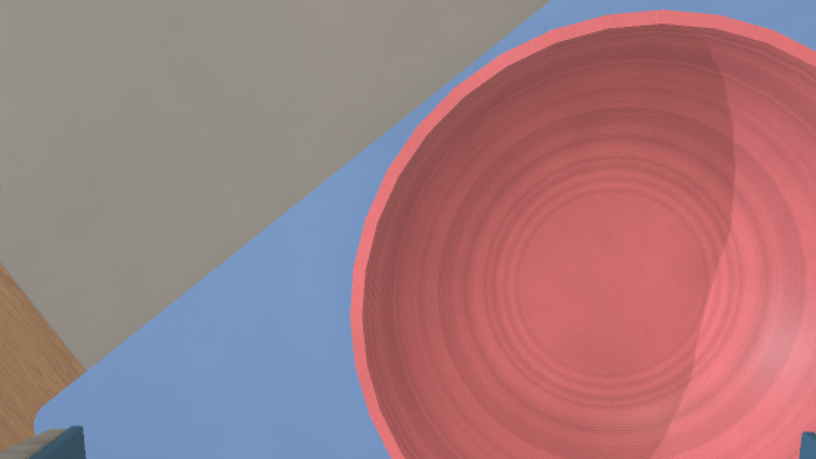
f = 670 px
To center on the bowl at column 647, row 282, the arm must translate right.
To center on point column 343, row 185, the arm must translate left.
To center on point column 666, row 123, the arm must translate right.
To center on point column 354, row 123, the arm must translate left.
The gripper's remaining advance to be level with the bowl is 111 mm.
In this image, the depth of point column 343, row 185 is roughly 214 mm.
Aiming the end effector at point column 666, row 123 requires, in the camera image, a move up.
